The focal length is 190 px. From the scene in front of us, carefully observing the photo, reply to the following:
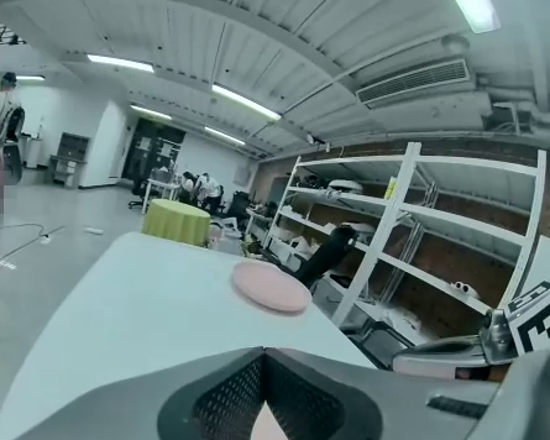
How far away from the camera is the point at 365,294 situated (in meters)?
1.495

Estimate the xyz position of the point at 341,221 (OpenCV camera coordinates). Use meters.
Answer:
(1.006, 0.013, 2.763)

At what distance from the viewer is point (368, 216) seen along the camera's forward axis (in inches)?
93.22

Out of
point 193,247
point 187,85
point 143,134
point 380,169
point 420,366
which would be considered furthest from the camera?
point 143,134

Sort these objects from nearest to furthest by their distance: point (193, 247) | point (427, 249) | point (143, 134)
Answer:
point (193, 247)
point (427, 249)
point (143, 134)

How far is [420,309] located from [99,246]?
354.4 cm

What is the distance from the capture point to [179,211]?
61.23 inches

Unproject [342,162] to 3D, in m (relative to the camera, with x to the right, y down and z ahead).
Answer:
(0.827, -0.716, 2.236)

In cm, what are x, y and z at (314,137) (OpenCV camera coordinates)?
(64.0, -134.6, 297.5)

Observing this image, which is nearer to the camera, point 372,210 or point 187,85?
point 372,210

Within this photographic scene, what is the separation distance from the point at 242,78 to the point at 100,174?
191.89 inches

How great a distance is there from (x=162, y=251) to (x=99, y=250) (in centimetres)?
198.8

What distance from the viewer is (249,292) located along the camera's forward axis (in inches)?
17.20

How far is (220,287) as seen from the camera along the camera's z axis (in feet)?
1.479

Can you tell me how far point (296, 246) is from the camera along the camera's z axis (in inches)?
102.36

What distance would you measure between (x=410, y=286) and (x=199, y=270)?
1.984 metres

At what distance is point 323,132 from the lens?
13.011ft

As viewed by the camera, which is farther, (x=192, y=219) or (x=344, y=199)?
(x=344, y=199)

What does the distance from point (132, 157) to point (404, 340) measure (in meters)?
7.931

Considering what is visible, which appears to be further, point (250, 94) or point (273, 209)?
point (273, 209)

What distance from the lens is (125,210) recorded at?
3330mm

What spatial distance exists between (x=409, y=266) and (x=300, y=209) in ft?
8.777

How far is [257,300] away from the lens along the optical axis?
426 mm
